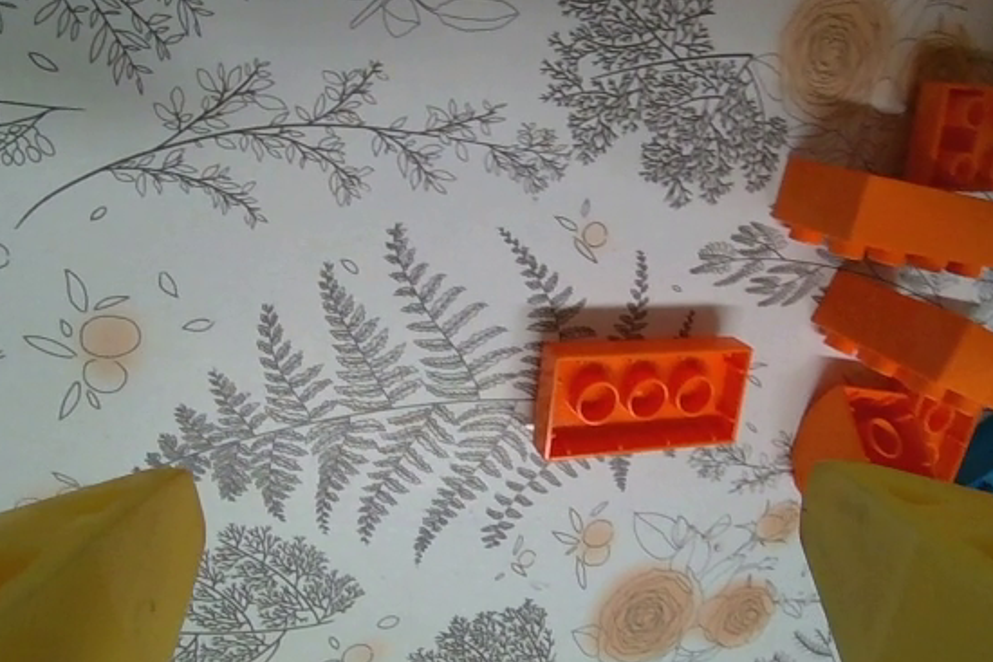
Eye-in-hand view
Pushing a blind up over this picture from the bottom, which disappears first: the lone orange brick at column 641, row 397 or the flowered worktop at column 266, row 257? the lone orange brick
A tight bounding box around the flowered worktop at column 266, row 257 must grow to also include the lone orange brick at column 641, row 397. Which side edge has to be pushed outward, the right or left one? right
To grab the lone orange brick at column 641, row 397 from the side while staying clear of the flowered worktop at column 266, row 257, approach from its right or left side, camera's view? right
